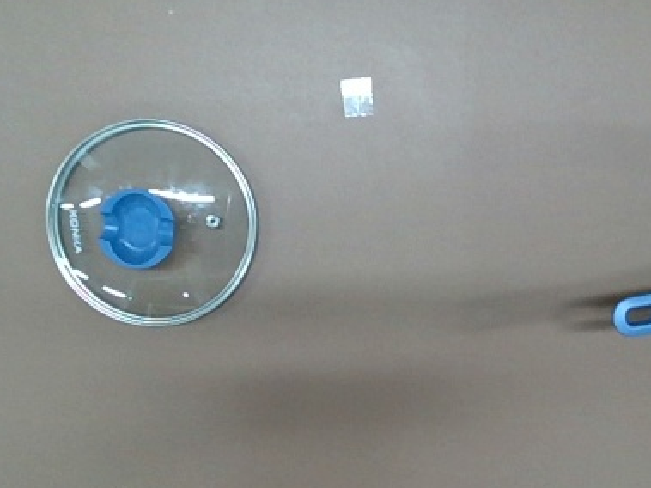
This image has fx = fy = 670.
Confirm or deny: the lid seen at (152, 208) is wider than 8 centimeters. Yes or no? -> Yes.
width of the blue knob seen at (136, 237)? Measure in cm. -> 5.4
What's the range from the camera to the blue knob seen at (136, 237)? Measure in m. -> 0.511
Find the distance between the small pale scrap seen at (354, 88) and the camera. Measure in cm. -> 55.1
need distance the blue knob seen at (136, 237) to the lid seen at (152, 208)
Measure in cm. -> 2.6
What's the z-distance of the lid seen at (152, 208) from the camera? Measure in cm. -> 50.7
